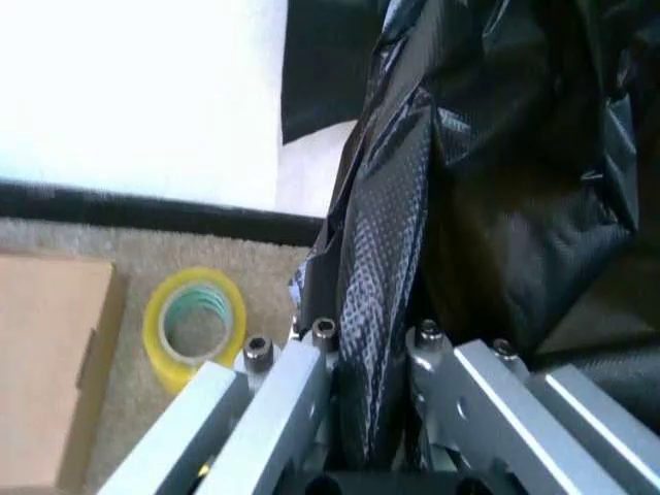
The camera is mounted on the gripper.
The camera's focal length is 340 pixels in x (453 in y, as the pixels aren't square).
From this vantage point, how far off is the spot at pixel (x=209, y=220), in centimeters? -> around 50.5 centimeters
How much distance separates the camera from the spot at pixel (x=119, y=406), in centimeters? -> around 37.8 centimeters
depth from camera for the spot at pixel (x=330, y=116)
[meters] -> around 0.342 meters
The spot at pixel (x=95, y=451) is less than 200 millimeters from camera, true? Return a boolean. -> false
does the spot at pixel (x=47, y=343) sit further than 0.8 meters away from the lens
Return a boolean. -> false
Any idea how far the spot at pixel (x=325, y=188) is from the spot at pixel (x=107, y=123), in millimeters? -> around 284 millimeters
